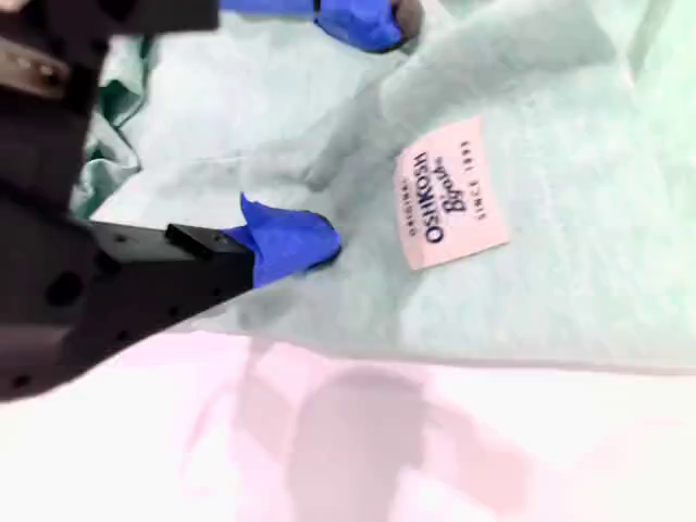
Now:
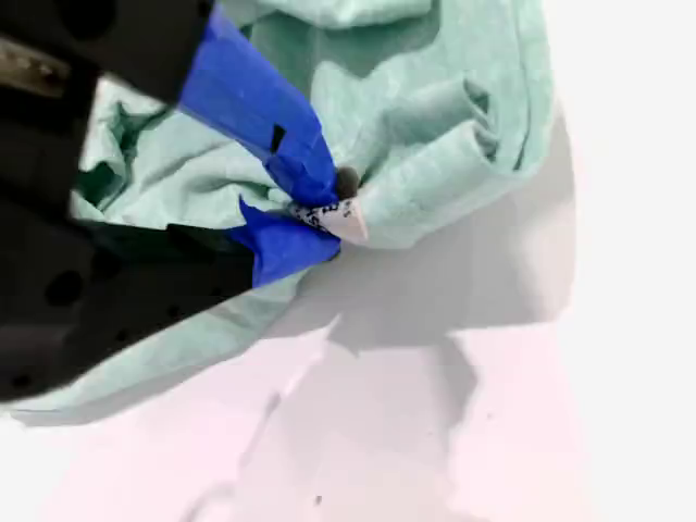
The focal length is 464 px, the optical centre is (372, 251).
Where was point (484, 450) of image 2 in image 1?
out of view
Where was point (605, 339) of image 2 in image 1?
out of view
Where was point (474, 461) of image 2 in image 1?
out of view
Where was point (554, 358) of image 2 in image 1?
out of view
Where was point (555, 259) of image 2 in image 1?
out of view
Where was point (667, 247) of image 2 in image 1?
out of view
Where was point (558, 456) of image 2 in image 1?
out of view
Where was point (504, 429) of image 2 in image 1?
out of view
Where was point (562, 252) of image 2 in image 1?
out of view
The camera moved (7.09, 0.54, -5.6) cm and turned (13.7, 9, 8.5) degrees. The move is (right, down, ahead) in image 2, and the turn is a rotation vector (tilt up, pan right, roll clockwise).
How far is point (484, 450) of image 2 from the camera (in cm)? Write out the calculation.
Same point in image 1: out of view, so can't triangulate
Estimated depth ≈ 12.7 cm
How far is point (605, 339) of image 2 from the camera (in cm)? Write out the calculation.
Same point in image 1: out of view, so can't triangulate
Estimated depth ≈ 12.5 cm
